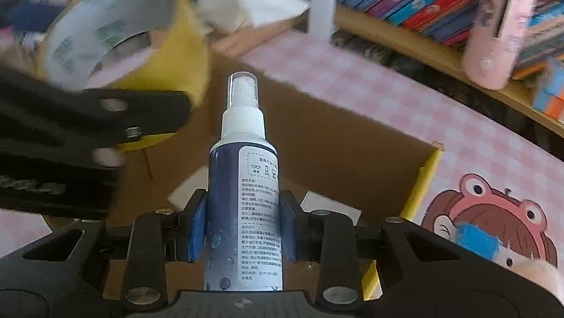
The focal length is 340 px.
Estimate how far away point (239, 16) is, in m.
0.469
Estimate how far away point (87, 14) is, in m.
0.168
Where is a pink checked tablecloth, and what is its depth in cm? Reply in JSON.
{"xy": [387, 97], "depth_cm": 45.5}
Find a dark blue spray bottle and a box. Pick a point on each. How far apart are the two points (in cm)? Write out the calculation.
Dark blue spray bottle: at (243, 179), depth ~ 12.4 cm
Box: at (342, 143), depth ~ 26.8 cm
Offset across the image ~ 8.3 cm
Depth offset = 26.8 - 12.4 = 14.4 cm
Straight-line distance = sqrt(offset across the image**2 + depth offset**2) = sqrt(8.3**2 + 14.4**2) = 16.6 cm
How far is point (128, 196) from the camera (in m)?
0.326
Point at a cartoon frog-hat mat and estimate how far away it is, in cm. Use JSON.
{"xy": [490, 224], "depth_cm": 28.2}
